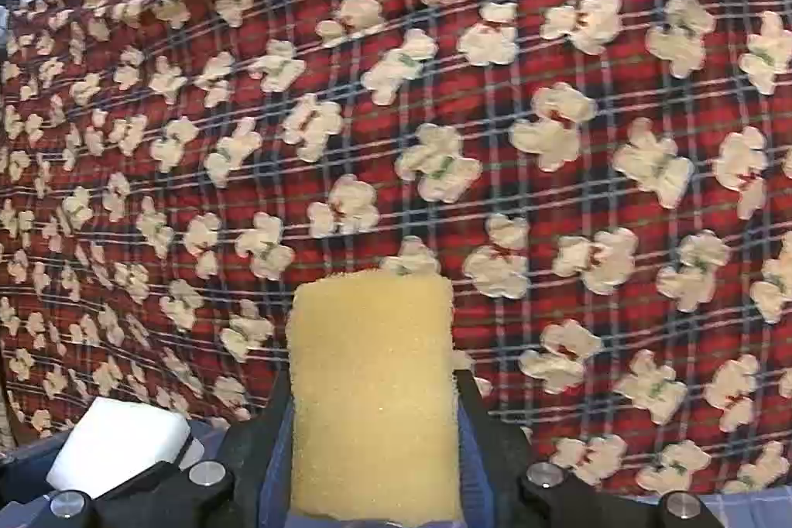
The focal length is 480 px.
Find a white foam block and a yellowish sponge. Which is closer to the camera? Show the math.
White foam block: at (118, 441), depth ≈ 17.2 cm
Yellowish sponge: at (375, 451), depth ≈ 10.2 cm
Depths: 10.2 < 17.2
Closer: yellowish sponge
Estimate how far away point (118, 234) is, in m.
0.623
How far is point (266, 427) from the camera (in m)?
0.093
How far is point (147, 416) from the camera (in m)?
0.181
